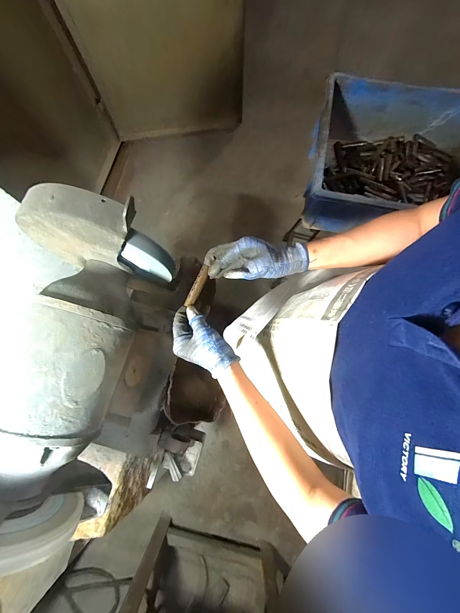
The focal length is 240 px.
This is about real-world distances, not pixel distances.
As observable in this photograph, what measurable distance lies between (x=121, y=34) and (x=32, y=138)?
0.686m

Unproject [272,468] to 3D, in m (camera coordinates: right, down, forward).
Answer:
(0.056, 0.211, 0.317)

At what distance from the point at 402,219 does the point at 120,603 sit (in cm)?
174.1

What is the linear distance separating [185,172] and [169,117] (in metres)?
0.316

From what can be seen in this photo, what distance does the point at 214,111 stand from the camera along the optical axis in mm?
1559

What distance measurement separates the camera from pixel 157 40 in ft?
4.069

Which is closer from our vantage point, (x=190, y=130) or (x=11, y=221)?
(x=11, y=221)

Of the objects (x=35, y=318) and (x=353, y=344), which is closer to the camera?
(x=353, y=344)

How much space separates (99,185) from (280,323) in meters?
1.692

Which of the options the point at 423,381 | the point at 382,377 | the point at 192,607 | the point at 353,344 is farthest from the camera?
the point at 192,607

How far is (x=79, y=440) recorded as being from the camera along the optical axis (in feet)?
1.109

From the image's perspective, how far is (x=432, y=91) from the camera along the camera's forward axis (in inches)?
24.47

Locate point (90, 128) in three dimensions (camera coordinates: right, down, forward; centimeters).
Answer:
(-83.0, -106.1, 144.4)

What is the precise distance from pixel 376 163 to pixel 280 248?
1.990 ft

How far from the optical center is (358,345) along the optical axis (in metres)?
0.258

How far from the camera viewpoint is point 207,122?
1599 mm

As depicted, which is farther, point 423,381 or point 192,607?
point 192,607

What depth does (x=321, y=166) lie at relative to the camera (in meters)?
0.571

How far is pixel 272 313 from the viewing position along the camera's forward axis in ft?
1.958

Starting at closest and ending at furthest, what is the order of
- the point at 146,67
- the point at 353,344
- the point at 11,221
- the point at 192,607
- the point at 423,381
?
the point at 423,381, the point at 353,344, the point at 11,221, the point at 192,607, the point at 146,67

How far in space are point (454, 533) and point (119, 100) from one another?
1988 millimetres

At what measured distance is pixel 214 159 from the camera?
5.484 ft

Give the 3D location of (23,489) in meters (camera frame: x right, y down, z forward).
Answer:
(-0.289, 0.257, 0.340)
